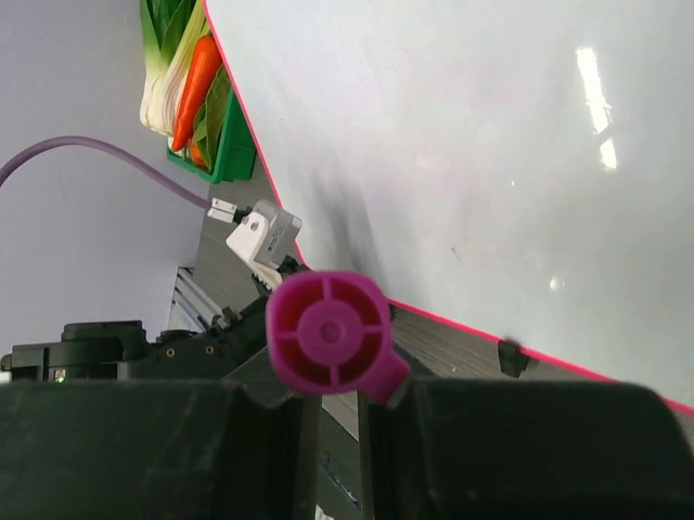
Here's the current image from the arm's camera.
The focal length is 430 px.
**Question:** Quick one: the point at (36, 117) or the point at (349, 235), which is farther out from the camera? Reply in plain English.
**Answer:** The point at (36, 117).

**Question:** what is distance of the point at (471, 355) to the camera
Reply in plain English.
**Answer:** I'd estimate 351 mm.

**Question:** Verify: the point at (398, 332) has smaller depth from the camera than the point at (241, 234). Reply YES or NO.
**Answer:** NO

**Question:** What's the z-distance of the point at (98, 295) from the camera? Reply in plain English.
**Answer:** Close to 788 mm.

